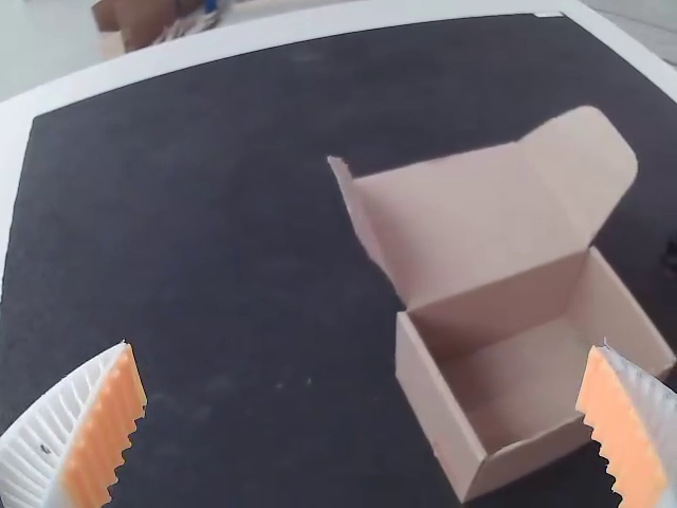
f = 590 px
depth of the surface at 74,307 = 52 centimetres
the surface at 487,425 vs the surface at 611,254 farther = The surface at 611,254
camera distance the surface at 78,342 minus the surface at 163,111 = -27 centimetres
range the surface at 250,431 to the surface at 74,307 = 24 centimetres
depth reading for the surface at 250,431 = 44 centimetres
